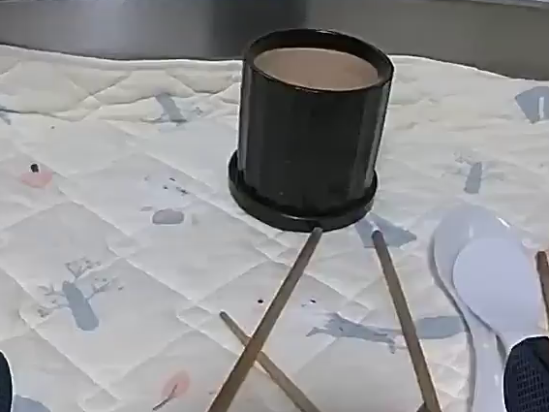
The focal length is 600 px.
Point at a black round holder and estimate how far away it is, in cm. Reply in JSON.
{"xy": [289, 107], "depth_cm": 37.0}
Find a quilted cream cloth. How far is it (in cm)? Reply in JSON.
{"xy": [57, 221], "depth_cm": 40.5}
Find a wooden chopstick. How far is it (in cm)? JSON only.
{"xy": [396, 291], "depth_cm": 37.1}
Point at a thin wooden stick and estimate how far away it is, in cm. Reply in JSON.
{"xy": [304, 404], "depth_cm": 30.0}
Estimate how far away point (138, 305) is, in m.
0.349
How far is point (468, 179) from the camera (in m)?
0.476
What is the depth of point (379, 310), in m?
0.358
